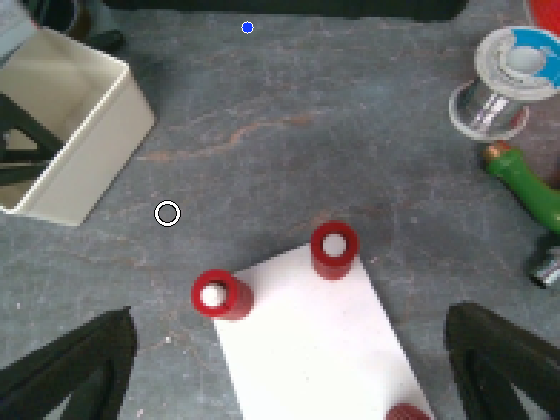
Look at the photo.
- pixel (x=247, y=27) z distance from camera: 35.7 cm
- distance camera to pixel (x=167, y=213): 30.1 cm
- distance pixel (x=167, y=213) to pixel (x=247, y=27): 21.4 cm
